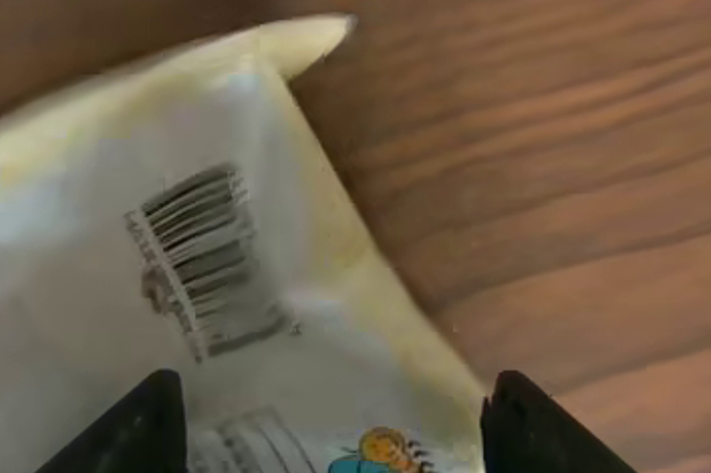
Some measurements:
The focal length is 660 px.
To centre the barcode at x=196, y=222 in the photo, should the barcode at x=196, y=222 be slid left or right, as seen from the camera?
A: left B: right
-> B
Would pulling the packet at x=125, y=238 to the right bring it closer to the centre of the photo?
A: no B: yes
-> B
